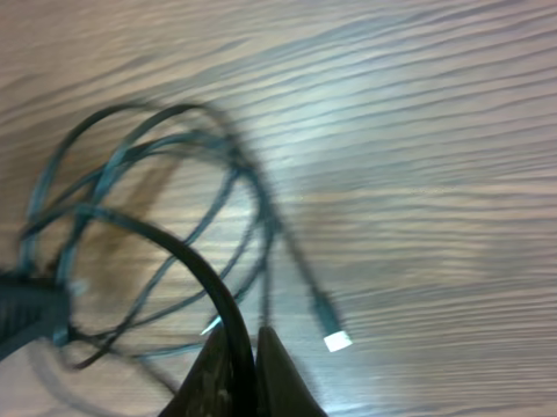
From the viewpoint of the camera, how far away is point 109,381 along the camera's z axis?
1.009 feet

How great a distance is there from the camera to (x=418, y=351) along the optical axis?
0.927 feet

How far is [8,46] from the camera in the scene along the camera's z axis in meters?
0.291

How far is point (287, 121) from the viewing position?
0.276m

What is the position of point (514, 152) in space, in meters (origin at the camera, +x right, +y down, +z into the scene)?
(0.160, -0.038, 0.265)

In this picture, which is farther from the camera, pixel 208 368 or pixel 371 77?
pixel 371 77

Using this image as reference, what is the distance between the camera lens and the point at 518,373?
0.911 feet

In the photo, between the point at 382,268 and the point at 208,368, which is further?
the point at 382,268

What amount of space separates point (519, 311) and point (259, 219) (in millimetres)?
194

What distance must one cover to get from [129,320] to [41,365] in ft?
0.313

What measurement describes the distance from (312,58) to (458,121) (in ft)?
0.363

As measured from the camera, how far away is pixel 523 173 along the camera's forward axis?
266mm

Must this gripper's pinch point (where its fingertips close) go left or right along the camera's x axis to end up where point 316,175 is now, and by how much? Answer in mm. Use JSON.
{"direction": "right", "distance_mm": 33}

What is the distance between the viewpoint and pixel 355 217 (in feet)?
0.912

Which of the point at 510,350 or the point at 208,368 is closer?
the point at 208,368

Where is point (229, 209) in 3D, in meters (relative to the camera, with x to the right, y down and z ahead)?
(-0.038, 0.000, 0.286)

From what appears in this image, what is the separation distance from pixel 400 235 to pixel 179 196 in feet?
0.550

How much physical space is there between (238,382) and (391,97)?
0.241 meters

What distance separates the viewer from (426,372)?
0.283 meters

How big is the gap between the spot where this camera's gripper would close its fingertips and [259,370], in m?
0.023

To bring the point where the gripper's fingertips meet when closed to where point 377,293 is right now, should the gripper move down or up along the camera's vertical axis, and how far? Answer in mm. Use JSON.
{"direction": "down", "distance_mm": 28}

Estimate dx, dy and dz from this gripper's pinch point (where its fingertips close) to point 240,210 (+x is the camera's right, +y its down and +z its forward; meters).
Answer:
(-0.023, -0.033, 0.190)

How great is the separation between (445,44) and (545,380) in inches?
9.68

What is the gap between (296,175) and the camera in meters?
0.279

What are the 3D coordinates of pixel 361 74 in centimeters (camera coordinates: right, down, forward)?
(5.8, -9.5, 26.9)
